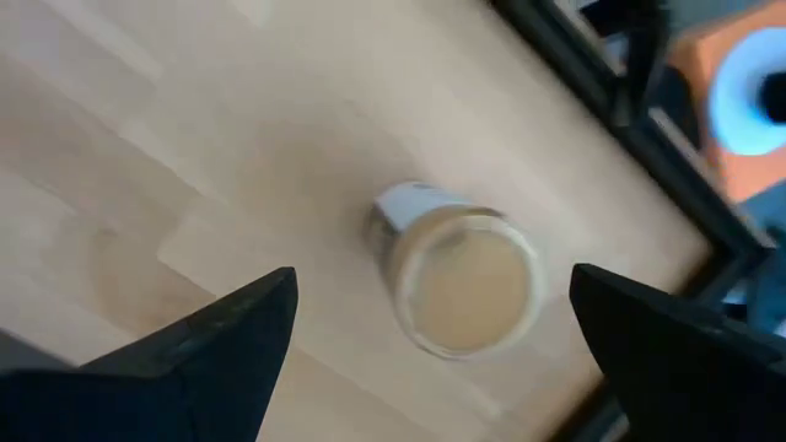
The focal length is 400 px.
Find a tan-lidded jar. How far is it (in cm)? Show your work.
Pixel: (459, 264)
Edge pixels: (390, 288), (526, 239)
Size in the image = √((526 - 390)² + (288 - 239)²) = 145 px
Real size ≈ 5.4 cm
Depth = focal length · real size / size in the image = 400 · 5.4 / 145 = 14.9 cm
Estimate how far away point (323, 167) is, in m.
0.240
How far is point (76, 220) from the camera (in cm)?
22.2
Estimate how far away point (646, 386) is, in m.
0.079
